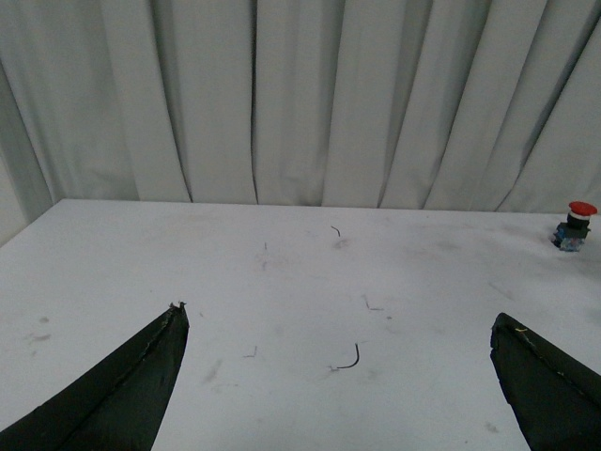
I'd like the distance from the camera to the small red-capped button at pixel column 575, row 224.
58.9 cm
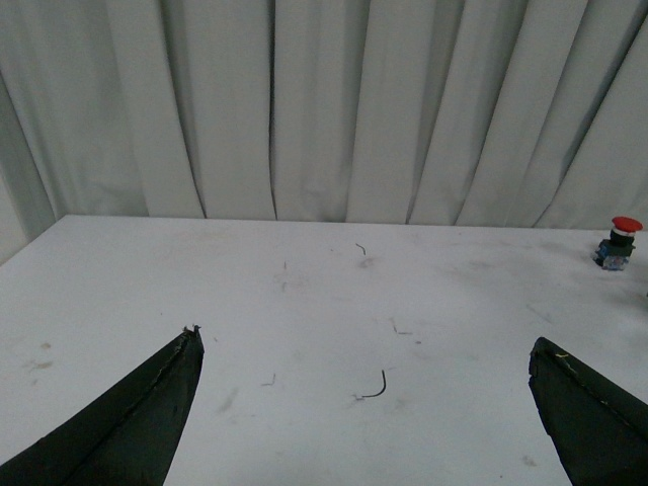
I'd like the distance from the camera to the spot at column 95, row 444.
6.3 cm
